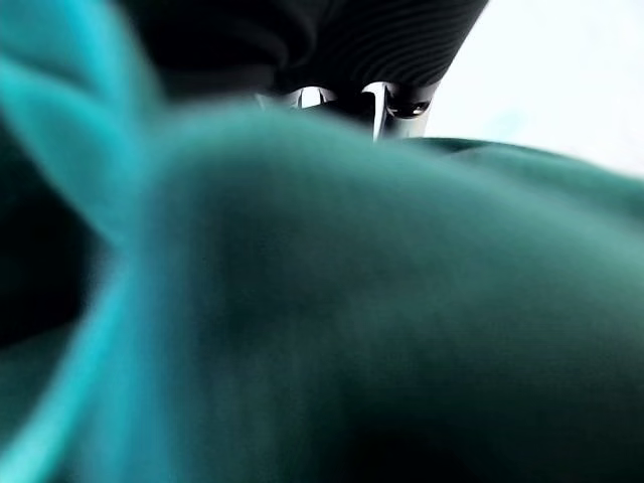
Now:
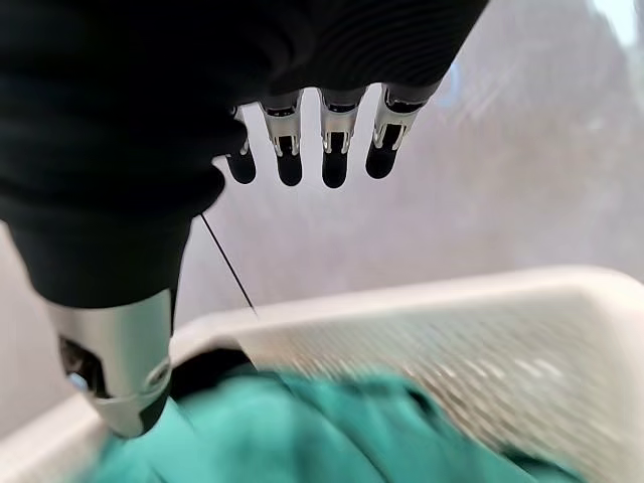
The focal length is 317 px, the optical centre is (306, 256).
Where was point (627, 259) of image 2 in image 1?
out of view
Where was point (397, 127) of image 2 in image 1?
moved
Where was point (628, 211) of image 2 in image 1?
out of view
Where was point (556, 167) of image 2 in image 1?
out of view
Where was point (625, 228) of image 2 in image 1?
out of view
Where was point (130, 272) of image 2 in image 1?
on the gripper
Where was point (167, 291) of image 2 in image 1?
on the gripper
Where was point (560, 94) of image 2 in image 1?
out of view
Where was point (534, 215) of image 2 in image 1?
out of view
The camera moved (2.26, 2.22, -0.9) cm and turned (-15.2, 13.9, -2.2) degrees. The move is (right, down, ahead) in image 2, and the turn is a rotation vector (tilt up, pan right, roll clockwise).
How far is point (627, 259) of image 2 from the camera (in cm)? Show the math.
Match in image 1: out of view, so can't triangulate
Depth ≈ 30.1 cm
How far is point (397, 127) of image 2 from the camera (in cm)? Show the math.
Match in image 1: it moved, so can't triangulate
Depth ≈ 14.5 cm
